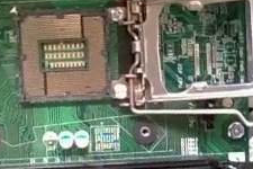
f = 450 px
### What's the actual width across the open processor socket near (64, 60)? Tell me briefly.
To grasp the open processor socket near (64, 60), the gripper must open about 3.9 centimetres.

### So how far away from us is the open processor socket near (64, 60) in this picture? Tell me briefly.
The camera is separated from the open processor socket near (64, 60) by 20.8 centimetres.

